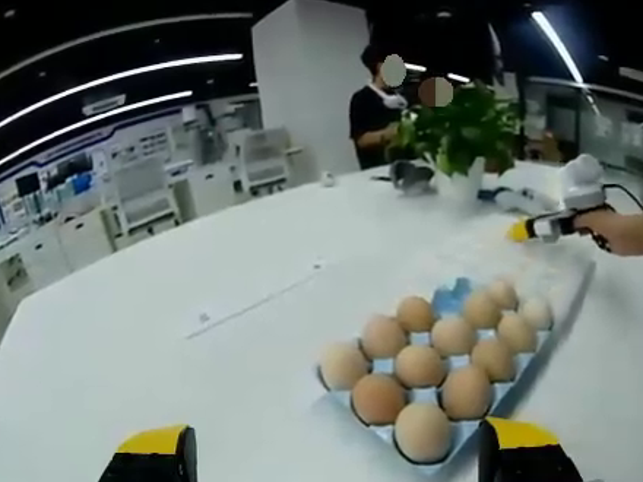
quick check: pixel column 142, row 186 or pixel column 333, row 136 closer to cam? pixel column 142, row 186
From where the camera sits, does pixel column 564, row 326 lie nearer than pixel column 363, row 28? yes
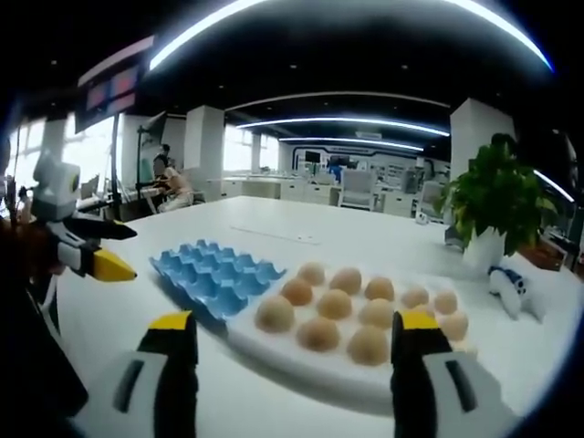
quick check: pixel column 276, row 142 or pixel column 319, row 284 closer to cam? pixel column 319, row 284
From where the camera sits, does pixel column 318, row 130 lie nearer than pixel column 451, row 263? no
